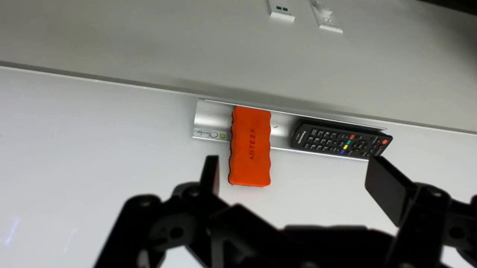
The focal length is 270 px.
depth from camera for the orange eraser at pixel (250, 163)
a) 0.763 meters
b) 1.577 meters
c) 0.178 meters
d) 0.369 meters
d)
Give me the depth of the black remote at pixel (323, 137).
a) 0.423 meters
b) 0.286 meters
a)
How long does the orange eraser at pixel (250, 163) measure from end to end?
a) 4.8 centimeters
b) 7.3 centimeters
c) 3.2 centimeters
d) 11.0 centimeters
d)
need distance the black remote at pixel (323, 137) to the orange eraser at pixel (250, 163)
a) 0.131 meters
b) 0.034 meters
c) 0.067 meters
a)
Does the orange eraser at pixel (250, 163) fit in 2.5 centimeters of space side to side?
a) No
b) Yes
a)
